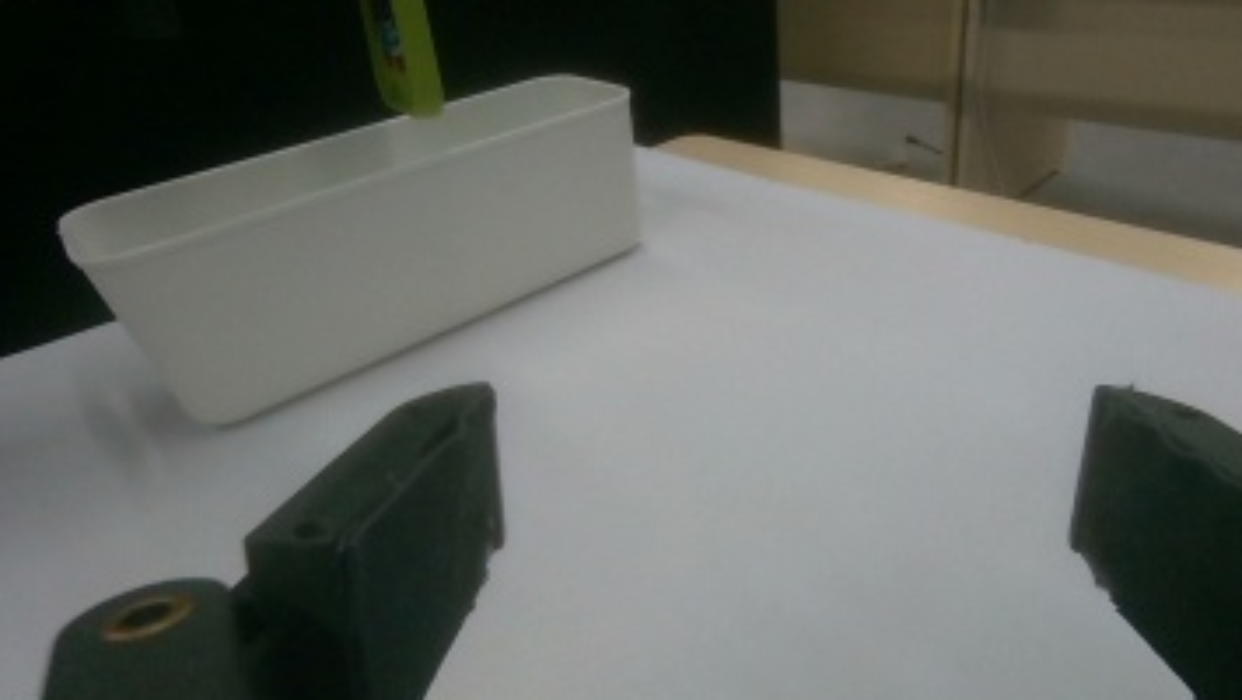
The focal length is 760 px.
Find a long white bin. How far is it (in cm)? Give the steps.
Location: (292, 260)
Edge pixels: (122, 323), (635, 180)
Apparent size = √((635 - 122)² + (323 - 180)²) = 533 px
Actual size ≈ 25.7 cm
Distance from the camera = focal length · actual size / apparent size = 760 · 25.7 / 533 = 36.6 cm
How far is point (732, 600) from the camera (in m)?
0.250
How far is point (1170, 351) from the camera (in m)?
0.336
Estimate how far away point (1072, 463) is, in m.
0.286
